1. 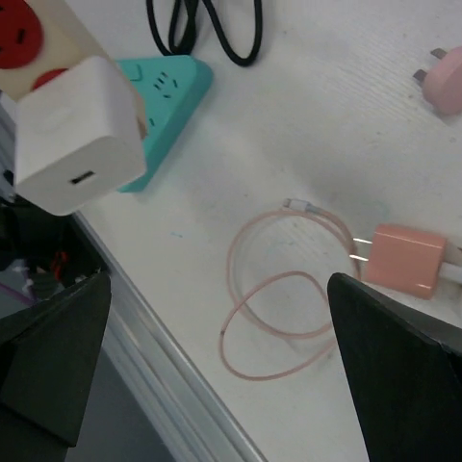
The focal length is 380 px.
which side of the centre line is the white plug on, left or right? Left
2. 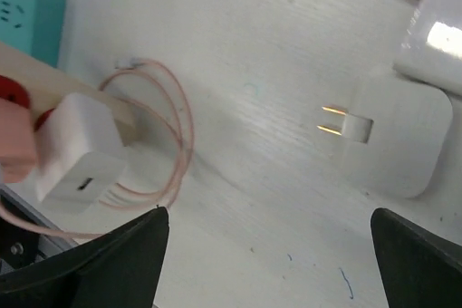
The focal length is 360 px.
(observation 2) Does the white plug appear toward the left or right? Right
